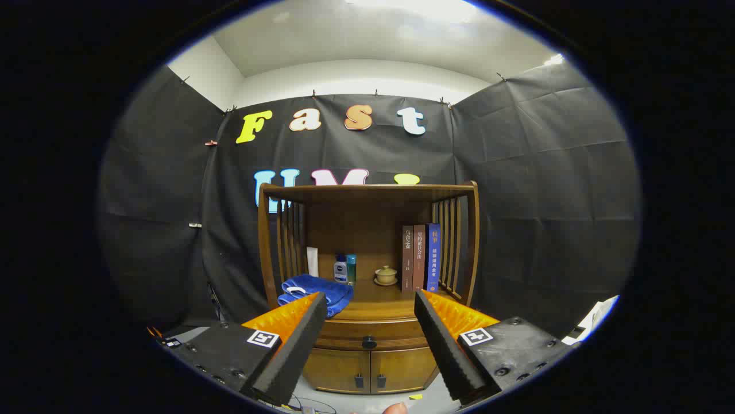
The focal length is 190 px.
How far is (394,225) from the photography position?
77.2cm

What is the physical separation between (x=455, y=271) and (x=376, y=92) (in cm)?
156.8

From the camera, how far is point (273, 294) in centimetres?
42.0

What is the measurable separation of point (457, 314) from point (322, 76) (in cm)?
200.9

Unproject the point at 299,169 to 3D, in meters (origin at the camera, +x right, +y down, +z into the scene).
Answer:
(-0.463, -0.328, 1.112)

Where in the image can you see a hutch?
(367, 192)

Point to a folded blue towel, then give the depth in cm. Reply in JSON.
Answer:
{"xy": [315, 286], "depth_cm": 50.5}

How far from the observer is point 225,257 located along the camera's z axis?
101.2cm

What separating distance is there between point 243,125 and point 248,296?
1520mm

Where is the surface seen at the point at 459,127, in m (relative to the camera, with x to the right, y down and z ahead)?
(0.679, -0.779, 1.205)

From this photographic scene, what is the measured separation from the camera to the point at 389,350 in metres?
0.383

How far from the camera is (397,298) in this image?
1.792 feet

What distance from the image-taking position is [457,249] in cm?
51.6

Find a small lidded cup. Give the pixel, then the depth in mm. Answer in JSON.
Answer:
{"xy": [386, 274], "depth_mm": 665}

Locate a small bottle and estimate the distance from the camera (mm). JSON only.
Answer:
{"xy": [340, 269], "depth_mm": 703}

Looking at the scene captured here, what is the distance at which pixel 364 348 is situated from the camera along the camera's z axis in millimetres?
387

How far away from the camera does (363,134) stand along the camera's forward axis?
118.5 cm

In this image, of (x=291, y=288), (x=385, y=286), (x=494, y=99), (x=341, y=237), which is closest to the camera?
(x=291, y=288)

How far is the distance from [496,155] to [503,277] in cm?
82.6

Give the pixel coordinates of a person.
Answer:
(395, 408)

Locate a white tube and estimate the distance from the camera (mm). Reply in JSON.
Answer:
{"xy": [312, 261], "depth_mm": 679}

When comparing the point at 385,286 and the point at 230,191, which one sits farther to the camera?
the point at 230,191

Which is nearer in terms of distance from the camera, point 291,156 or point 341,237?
point 341,237
